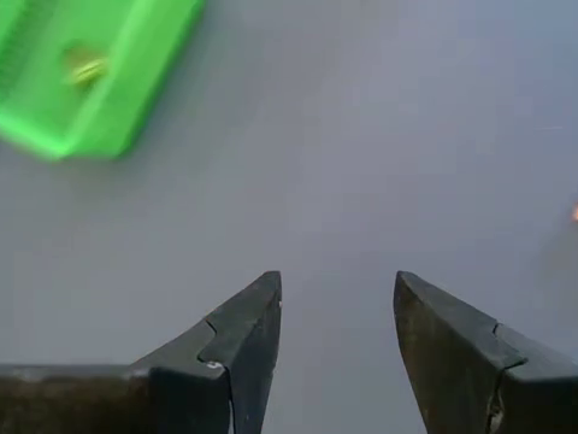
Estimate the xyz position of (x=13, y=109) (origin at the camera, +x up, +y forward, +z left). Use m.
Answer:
(0.070, 0.258, 0.177)

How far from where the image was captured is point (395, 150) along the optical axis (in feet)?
0.75

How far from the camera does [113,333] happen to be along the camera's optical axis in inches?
9.28

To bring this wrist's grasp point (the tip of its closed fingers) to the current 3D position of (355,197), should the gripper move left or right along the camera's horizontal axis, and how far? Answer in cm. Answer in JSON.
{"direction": "right", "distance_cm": 2.5}

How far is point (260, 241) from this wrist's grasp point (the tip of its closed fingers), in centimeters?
12.8

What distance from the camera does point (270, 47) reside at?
0.25 m

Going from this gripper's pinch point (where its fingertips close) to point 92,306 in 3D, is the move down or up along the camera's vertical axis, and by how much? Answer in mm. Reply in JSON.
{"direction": "down", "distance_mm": 34}

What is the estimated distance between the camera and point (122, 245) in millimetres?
242

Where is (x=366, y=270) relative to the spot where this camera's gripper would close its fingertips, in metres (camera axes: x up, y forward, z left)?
(-0.011, 0.114, -0.030)

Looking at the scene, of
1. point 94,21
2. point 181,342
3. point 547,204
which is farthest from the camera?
point 94,21

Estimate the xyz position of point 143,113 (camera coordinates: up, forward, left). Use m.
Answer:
(0.065, 0.251, 0.092)

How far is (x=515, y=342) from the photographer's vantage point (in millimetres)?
65

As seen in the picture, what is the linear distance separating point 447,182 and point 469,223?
1.05 inches

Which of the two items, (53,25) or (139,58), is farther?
(53,25)

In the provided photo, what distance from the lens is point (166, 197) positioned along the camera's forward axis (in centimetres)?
24.3

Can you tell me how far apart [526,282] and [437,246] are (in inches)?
2.07

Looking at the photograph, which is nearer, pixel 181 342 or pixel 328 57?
pixel 181 342

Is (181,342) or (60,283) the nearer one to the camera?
(181,342)

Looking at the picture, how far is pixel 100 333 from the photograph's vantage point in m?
0.24

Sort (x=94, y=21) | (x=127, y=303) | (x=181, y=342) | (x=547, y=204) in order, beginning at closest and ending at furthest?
(x=181, y=342), (x=547, y=204), (x=127, y=303), (x=94, y=21)

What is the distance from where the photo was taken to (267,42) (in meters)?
0.25

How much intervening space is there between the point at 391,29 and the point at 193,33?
127 mm

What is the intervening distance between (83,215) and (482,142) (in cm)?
24.6

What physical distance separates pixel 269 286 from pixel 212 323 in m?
0.02

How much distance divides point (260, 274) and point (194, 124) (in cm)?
10.2

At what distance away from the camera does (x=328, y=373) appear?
218 mm

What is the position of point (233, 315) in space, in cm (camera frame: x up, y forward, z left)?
(-1.9, 7.6, 1.1)
